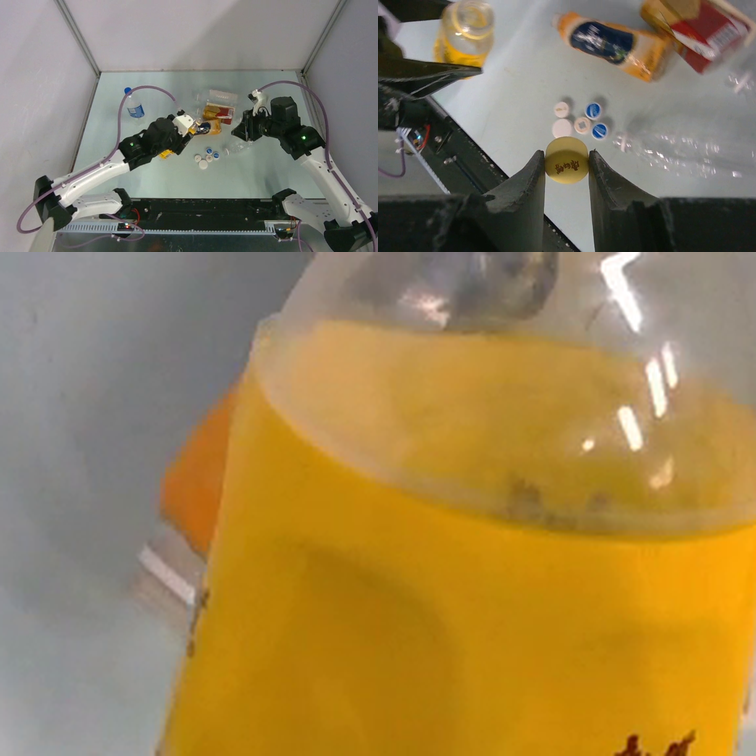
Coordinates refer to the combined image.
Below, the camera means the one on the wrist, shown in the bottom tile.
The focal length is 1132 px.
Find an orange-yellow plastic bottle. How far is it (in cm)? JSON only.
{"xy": [487, 633], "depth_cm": 8.9}
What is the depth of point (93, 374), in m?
0.37
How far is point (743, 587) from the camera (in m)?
0.10
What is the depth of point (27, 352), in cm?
37.5
